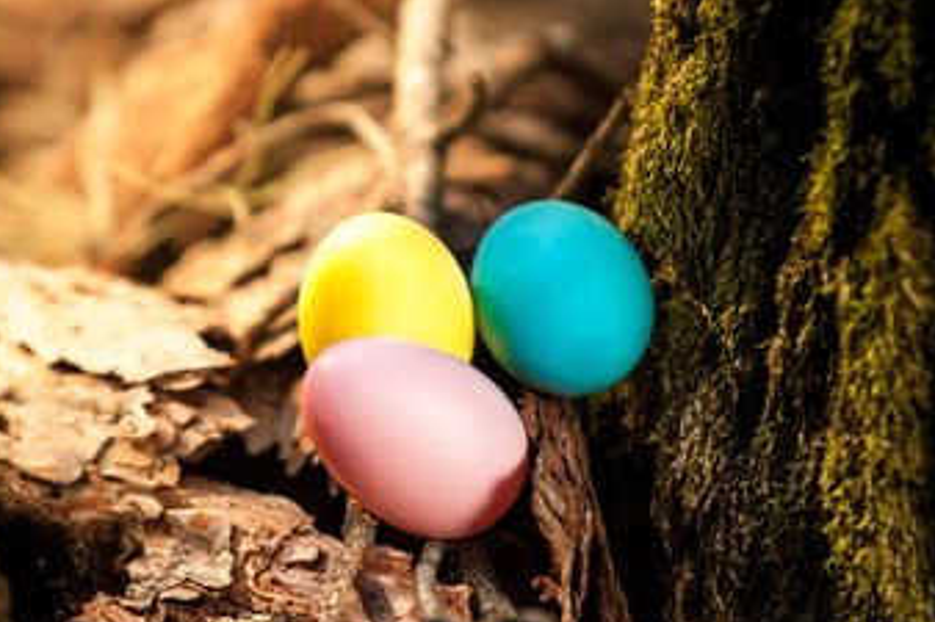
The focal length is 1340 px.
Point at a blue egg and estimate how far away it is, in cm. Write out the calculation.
Position in the image: (562, 297)
Edge pixels: (510, 211), (609, 385)
Apparent size = √((609 - 510)² + (385 - 211)²) = 200 px
Real size ≈ 4.9 cm
Distance = focal length · real size / apparent size = 1340 · 4.9 / 200 = 32.8 cm
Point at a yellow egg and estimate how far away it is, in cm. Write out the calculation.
Position in the image: (385, 286)
Edge pixels: (302, 277), (468, 297)
Apparent size = √((468 - 302)² + (297 - 277)²) = 167 px
Real size ≈ 4.2 cm
Distance = focal length · real size / apparent size = 1340 · 4.2 / 167 = 33.7 cm
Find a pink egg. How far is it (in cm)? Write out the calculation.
Position in the image: (416, 435)
Edge pixels: (311, 366), (513, 501)
Apparent size = √((513 - 311)² + (501 - 366)²) = 243 px
Real size ≈ 5.7 cm
Distance = focal length · real size / apparent size = 1340 · 5.7 / 243 = 31.4 cm
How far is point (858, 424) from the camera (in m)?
0.279
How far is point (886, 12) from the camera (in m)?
0.254
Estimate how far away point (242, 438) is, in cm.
37.9
